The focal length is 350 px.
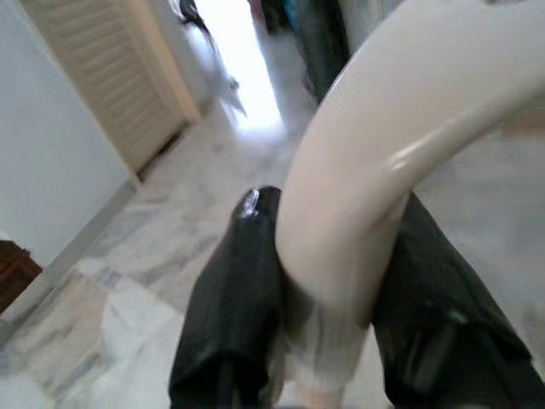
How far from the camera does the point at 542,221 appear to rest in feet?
2.919

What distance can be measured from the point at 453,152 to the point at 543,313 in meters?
0.964

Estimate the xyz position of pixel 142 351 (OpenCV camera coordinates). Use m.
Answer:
(-0.369, 0.435, 0.949)

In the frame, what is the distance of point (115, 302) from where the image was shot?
112.5cm

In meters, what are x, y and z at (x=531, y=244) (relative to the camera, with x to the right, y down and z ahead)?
(0.653, 0.122, 0.863)

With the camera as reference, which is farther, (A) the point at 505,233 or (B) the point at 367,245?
(A) the point at 505,233

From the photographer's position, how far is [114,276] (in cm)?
122.9

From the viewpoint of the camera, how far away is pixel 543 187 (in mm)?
955

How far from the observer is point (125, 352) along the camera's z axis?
0.963 m

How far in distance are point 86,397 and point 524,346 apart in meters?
1.115

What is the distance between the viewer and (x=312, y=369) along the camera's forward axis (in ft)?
0.271

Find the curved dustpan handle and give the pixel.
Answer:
[375,196]

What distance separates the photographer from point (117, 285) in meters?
1.182

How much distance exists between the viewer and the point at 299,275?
6.1cm

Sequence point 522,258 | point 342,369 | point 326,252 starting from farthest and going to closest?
point 522,258 > point 342,369 > point 326,252

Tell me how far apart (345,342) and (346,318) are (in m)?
0.011

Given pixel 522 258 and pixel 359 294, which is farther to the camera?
pixel 522 258
